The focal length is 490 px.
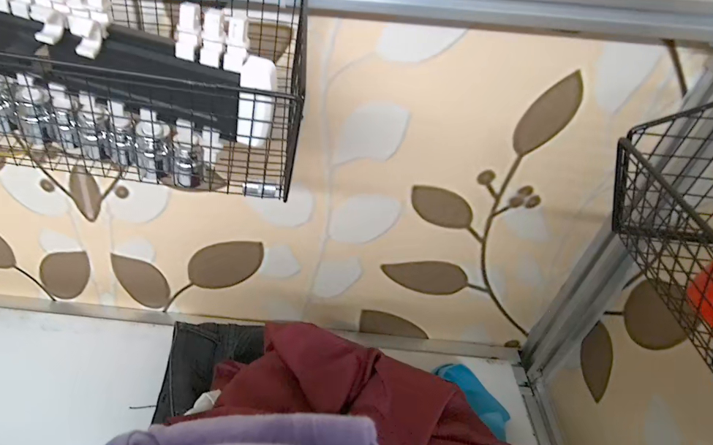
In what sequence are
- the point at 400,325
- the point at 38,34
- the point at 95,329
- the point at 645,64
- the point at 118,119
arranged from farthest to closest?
the point at 400,325
the point at 95,329
the point at 645,64
the point at 118,119
the point at 38,34

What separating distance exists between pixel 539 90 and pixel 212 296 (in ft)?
1.38

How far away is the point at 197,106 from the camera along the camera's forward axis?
0.29 metres

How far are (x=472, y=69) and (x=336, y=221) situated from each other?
0.20m

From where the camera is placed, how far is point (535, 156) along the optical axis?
1.825 feet

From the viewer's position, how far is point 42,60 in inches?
9.82

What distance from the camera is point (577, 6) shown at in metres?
0.45

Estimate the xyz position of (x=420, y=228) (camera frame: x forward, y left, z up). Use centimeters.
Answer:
(59.8, -6.6, -0.8)

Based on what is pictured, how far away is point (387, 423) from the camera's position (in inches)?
15.64

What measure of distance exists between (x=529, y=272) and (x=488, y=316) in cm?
7.8

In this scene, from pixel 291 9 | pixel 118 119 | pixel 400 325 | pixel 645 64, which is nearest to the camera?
pixel 118 119

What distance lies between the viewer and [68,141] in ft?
1.06

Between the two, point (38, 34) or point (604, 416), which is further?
point (604, 416)

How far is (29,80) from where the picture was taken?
297 millimetres

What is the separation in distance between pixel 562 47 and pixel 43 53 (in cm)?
42.2

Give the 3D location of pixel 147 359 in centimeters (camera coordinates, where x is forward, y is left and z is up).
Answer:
(57.7, 26.6, -16.4)

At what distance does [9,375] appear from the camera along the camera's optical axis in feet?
1.68

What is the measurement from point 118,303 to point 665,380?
623 mm

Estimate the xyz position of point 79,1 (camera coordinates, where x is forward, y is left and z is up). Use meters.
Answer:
(0.266, 0.161, 0.122)

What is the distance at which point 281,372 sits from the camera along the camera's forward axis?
0.40 m

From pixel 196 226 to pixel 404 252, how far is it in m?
0.25
